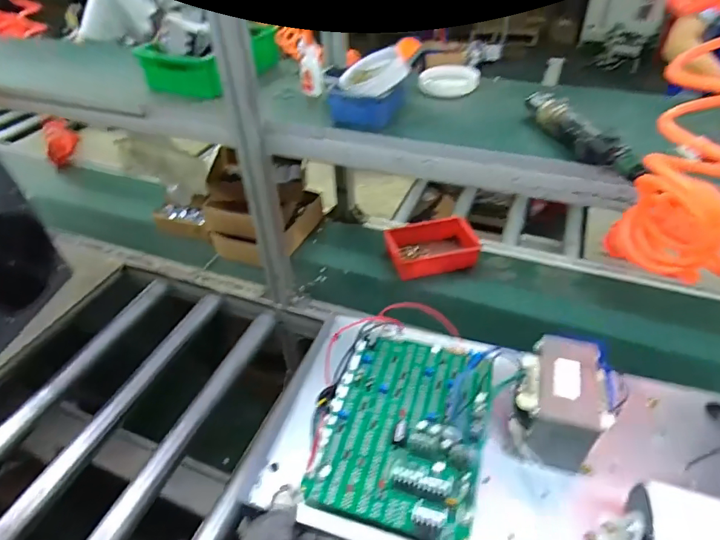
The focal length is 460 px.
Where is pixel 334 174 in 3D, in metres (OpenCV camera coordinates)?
(-0.064, -0.240, 1.156)

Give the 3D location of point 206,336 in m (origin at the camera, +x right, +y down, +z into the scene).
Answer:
(-0.379, 0.163, 1.136)

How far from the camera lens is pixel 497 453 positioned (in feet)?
1.520

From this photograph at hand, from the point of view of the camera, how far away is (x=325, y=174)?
116.1 centimetres

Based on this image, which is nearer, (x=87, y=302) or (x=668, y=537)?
(x=668, y=537)

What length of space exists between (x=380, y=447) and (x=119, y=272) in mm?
863

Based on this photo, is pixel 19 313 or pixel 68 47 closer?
pixel 19 313

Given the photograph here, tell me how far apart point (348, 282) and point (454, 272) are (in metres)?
0.252

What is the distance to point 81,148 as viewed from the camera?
1507 millimetres

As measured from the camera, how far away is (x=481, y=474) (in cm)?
45.6

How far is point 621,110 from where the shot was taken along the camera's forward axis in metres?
0.703

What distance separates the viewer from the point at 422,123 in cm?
79.5

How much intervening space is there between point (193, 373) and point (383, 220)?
0.605m

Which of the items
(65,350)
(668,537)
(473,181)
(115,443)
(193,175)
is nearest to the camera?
(668,537)

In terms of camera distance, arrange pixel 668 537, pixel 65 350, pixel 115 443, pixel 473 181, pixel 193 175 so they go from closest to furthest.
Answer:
pixel 668 537 < pixel 473 181 < pixel 115 443 < pixel 65 350 < pixel 193 175

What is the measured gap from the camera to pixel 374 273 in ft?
3.496

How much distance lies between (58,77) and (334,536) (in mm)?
1709

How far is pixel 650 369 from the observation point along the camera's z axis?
90.6 cm

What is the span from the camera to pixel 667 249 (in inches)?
19.35

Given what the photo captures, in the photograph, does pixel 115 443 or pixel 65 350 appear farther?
pixel 65 350

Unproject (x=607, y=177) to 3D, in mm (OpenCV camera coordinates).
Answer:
(323, -121, 601)

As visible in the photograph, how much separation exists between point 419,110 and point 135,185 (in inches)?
46.74

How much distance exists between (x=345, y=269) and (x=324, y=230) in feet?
0.511
